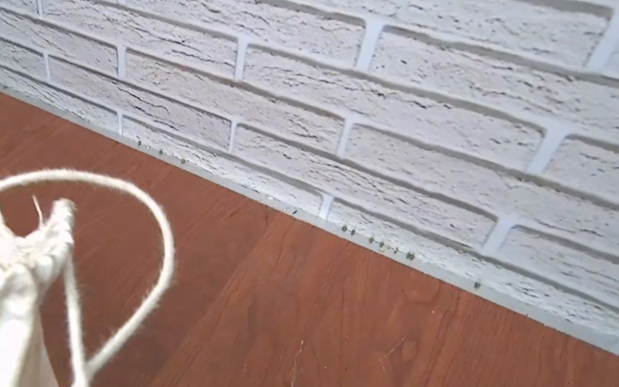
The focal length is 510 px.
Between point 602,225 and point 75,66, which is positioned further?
point 75,66

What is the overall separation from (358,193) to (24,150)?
0.444 metres

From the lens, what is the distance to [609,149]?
0.537 metres

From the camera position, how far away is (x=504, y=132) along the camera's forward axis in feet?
1.833

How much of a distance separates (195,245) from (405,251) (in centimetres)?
24.6

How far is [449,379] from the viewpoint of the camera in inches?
20.02

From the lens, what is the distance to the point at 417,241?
2.107 feet

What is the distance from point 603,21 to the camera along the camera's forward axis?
49.7 centimetres

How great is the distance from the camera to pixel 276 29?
0.589 m

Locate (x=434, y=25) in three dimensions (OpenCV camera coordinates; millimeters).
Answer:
(100, -137, 536)

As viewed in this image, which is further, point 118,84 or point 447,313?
point 118,84

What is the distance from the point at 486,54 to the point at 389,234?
0.204 m

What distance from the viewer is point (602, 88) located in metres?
0.518

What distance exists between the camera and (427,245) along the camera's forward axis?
640 millimetres

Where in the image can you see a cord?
(169, 256)

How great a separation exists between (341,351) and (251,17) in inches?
13.50

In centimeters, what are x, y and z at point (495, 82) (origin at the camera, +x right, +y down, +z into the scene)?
(15.3, -8.7, 54.2)

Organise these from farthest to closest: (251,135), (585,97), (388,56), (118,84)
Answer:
(118,84) → (251,135) → (388,56) → (585,97)
